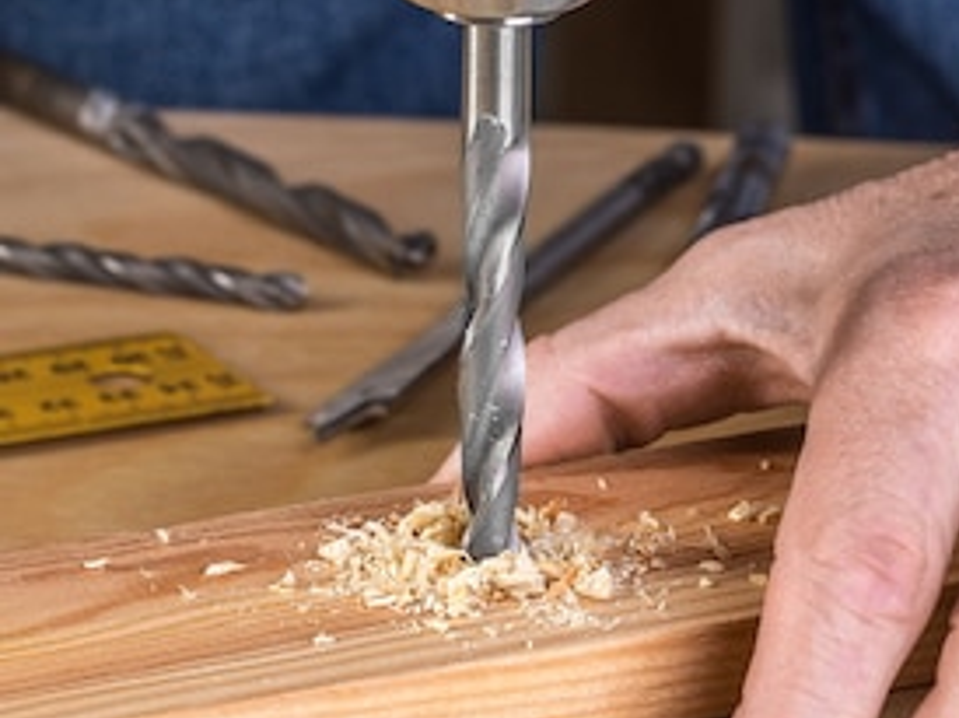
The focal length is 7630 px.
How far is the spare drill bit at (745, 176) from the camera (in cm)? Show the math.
Edges: (749, 126), (703, 238)
Actual span ≈ 2.2 cm
Span in pixels = √((749 − 703)² + (238 − 126)²) = 121 px
Distance = focal length × actual span ÷ span in pixels = 7630 × 2.2 ÷ 121 = 138.7 cm
